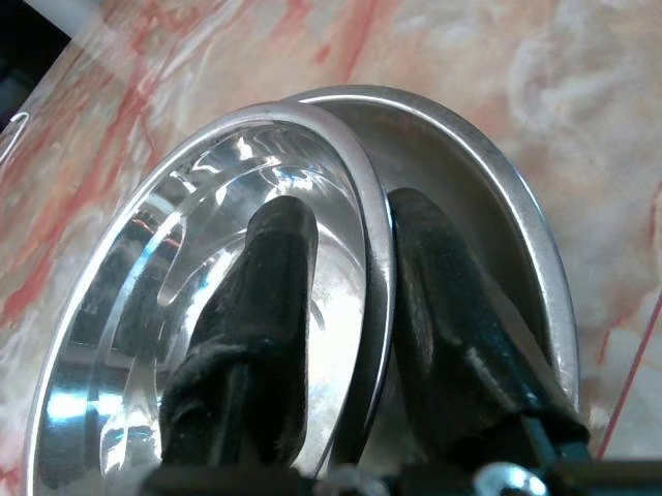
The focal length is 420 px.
Query: what is distance of point x=271, y=83 to the camera
Result: Roughly 10.1 inches from the viewpoint.
Query: For this image, is point x=286, y=143 less than 4 inches away from the camera? Reply YES or NO.
Result: NO
Query: In this image, which is closer: point x=620, y=24 or point x=62, y=265?
Result: Going with point x=620, y=24.
Query: how far away is point x=623, y=193 from the camera in this shot
Result: It's roughly 4.6 inches from the lens.
